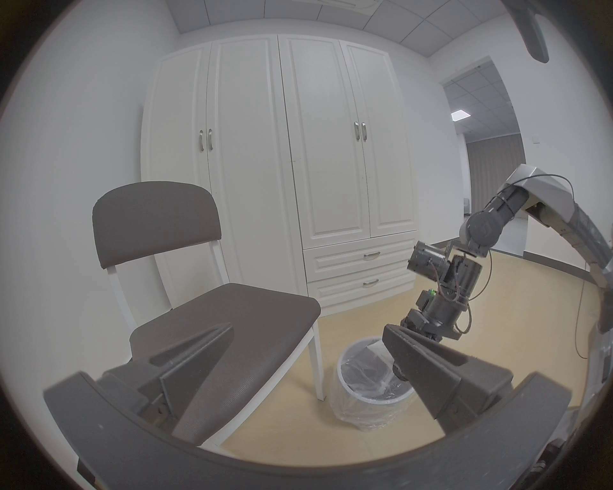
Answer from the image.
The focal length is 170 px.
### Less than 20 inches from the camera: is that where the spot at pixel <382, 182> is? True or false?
False

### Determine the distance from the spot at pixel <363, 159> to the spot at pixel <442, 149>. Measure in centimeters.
Around 175.0 centimeters

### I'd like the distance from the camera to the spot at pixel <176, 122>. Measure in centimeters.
Around 57.3 centimeters

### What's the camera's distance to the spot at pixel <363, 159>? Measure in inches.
Around 32.0 inches

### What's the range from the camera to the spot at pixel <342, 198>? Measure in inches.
Around 32.8 inches

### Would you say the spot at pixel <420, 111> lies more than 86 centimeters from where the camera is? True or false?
True

